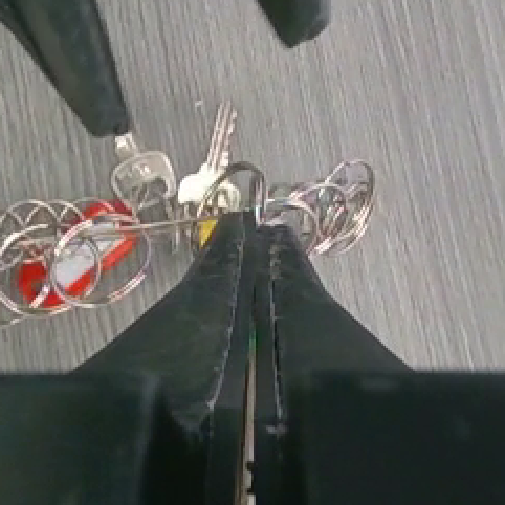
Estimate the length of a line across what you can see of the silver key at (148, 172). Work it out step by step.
Real size ≈ 2.4 cm
Opposite edges: (112, 172), (174, 172)
Size in pixels = 174 − 112 = 62 px
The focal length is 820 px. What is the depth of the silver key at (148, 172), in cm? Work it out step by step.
Depth = focal length × real size / size in pixels = 820 × 2.4 / 62 = 31.7 cm
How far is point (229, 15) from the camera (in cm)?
34.2
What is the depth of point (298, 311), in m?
0.098
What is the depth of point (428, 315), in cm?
35.7
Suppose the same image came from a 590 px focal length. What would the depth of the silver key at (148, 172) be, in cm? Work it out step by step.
Depth = focal length × real size / size in pixels = 590 × 2.4 / 62 = 22.8 cm
